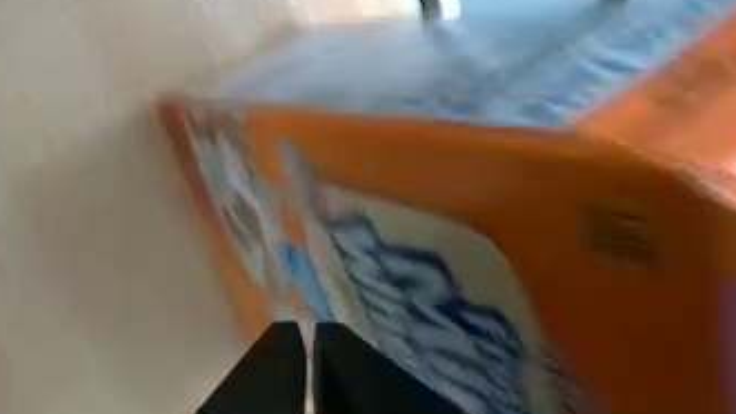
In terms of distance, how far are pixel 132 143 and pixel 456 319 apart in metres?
0.088

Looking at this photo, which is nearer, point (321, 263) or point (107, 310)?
point (321, 263)

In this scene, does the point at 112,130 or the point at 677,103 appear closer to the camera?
the point at 677,103

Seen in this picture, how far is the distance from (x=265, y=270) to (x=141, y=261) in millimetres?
34

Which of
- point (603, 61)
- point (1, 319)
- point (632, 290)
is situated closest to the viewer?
point (632, 290)

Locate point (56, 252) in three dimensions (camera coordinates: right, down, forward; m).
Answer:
(-0.066, 0.009, 0.145)

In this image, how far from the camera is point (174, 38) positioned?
0.152m

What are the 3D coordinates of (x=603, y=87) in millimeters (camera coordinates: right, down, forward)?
(25, -13, 84)

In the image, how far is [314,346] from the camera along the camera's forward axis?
9.7 centimetres

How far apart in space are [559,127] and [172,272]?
109mm

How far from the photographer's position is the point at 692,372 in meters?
0.072

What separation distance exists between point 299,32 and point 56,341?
0.089 m

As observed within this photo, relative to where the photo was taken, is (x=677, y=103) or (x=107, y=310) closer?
(x=677, y=103)

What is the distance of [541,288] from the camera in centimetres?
8.1

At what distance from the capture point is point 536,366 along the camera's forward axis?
3.37 inches

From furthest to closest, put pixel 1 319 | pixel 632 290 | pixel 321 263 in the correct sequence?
pixel 1 319, pixel 321 263, pixel 632 290

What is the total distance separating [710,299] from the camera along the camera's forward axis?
0.223 ft

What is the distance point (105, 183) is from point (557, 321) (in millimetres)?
103

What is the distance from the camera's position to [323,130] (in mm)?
101

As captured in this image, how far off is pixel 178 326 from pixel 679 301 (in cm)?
12.0

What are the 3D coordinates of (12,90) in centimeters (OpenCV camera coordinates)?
(-7.0, -2.3, 13.4)

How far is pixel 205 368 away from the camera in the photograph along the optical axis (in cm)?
17.0

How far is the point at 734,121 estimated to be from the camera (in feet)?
0.238
